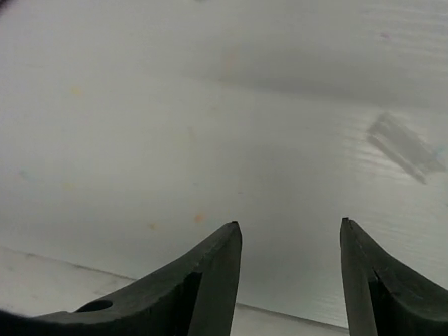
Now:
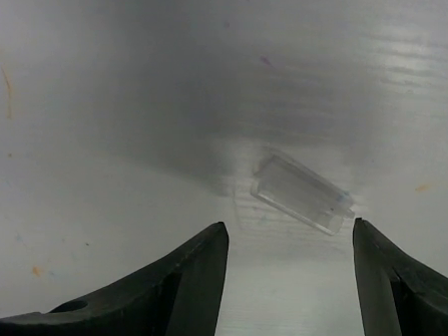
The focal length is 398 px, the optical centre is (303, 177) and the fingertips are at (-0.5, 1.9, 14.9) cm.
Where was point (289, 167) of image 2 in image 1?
[394, 129]
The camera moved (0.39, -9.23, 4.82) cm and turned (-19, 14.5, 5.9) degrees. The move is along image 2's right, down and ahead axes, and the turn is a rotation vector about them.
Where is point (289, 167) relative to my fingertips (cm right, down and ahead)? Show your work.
Same point in image 1: (394, 129)
Lens distortion: small
With the camera's turn undone = (394, 129) rotated by (19, -14.5, -5.9) degrees = (282, -18)
Parallax in y = -18 − 167 = -185 px
Pixels from centre = -18 − 177 = -195 px
Depth = (focal length × move down − pixels from centre × move ahead) ÷ parallax = (398 × (-9.23) − (-195) × 4.82) ÷ (-185) = (-3673.54 − (-939.9)) ÷ (-185) = -2733.64 ÷ (-185) = 14.8 cm
Right of the camera = (x − centre x) × depth ÷ focal length = (289 − 303) × 14.8 ÷ 398 = -0.5 cm
Down from the camera = (y − centre y) × depth ÷ focal length = (167 − 177) × 14.8 ÷ 398 = -0.4 cm
From the fingertips = (right, down, depth) − fingertips = (-0.5, -0.4, 14.8) − (-0.5, 1.9, 14.9) = (0.0, -2.3, -0.1) cm
Between the fingers? no
